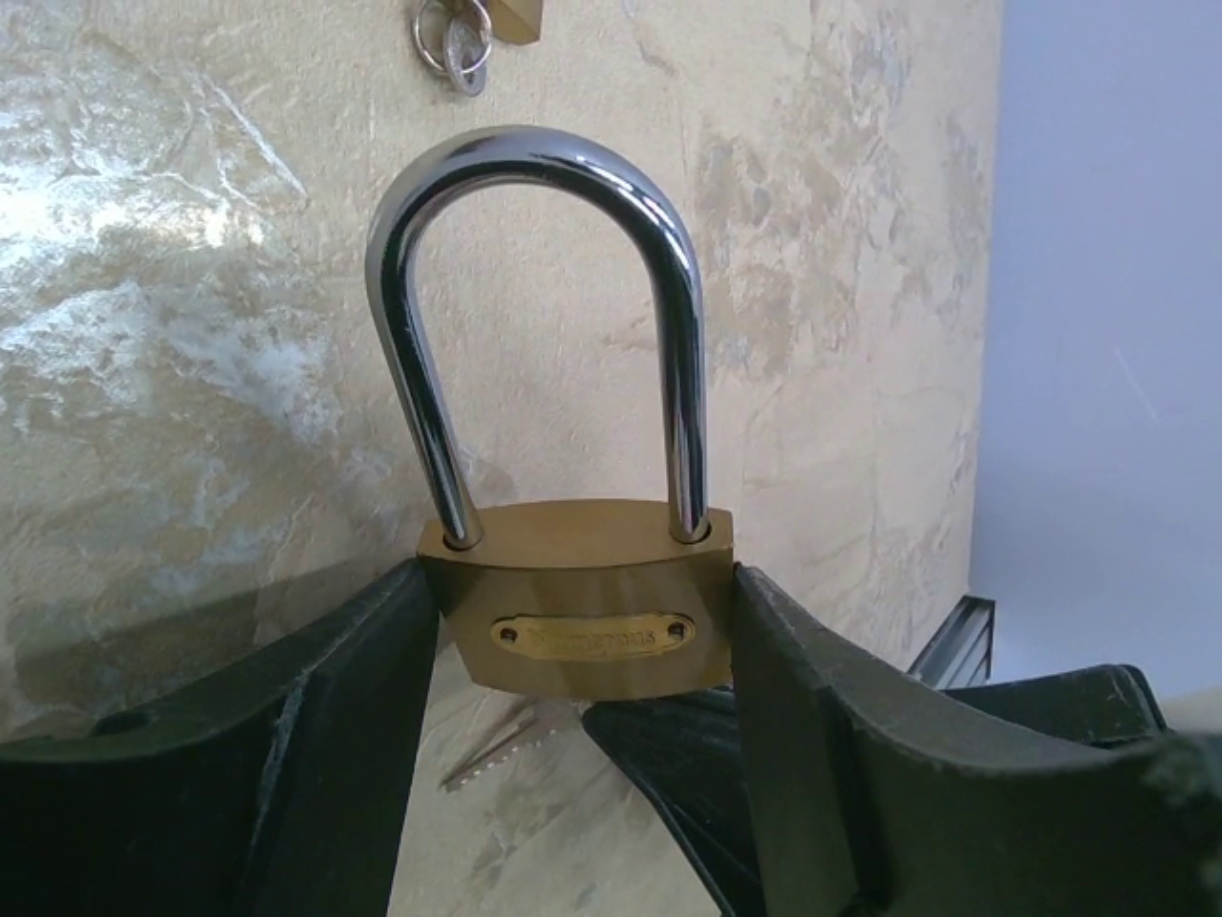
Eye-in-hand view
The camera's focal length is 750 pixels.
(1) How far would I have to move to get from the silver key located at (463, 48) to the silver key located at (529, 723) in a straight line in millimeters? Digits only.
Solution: 159
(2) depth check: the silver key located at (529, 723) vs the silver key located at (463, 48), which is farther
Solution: silver key located at (529, 723)
